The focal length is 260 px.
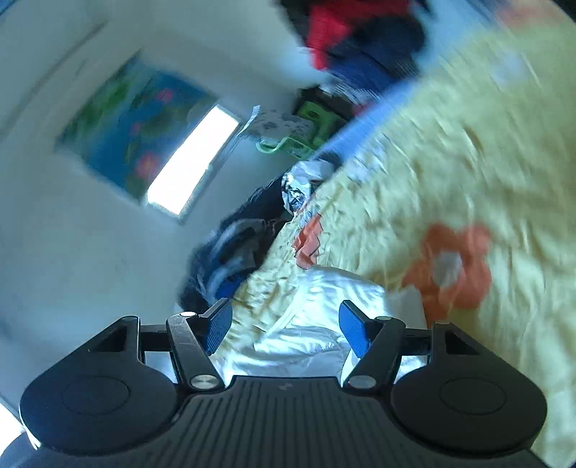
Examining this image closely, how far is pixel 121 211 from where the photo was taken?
1.897 m

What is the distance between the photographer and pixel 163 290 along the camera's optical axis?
196.7cm

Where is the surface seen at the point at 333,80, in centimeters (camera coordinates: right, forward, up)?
(28.0, 128.0, 89.6)

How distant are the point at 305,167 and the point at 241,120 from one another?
1909 mm

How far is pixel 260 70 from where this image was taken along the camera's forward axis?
2369mm

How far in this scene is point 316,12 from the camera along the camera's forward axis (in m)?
0.943

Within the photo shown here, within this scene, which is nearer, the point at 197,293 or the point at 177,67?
the point at 197,293

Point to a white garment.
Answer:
(317,324)

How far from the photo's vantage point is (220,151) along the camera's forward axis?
2254mm

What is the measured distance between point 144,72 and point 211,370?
9.632ft

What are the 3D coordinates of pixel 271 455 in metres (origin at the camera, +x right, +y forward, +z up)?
(-0.002, 0.036, -0.038)

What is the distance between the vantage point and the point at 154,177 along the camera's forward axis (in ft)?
6.608

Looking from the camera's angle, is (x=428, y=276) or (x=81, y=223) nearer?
(x=428, y=276)

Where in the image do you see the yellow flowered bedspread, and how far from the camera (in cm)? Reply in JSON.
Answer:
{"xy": [450, 151], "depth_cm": 24.8}

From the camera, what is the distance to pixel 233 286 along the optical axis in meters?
0.706

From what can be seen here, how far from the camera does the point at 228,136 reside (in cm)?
229.2

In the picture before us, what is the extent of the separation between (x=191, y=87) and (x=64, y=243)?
6.025ft

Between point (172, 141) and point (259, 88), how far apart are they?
103.8cm

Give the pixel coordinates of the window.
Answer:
(191, 162)
